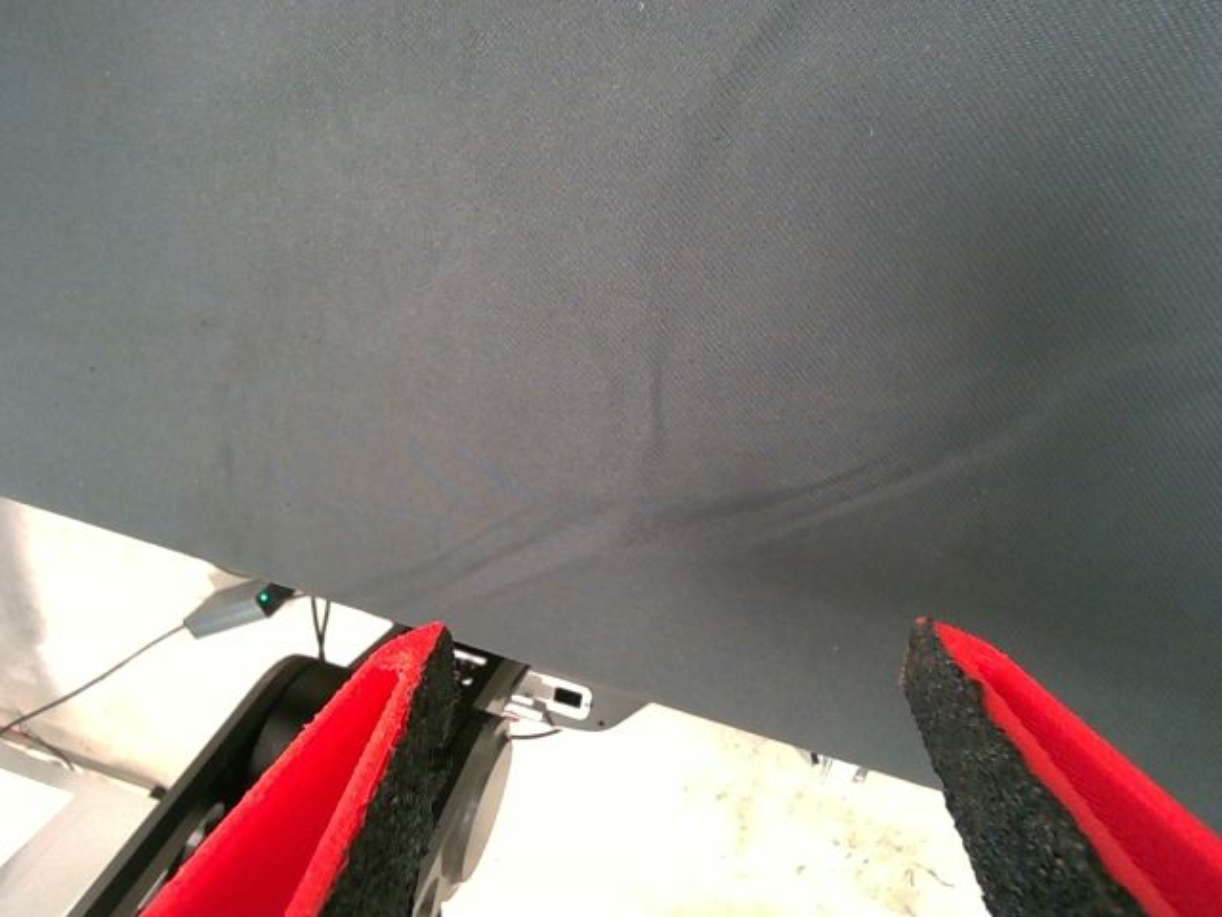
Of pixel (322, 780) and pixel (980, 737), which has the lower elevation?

Pixel (980, 737).

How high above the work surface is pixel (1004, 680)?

About 8.6 cm.

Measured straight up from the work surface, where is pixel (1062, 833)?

About 10.4 cm.

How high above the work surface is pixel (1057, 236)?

About 0.0 cm.

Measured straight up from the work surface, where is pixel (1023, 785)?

About 9.9 cm.

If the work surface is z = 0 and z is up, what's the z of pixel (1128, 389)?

About 0.0 cm.

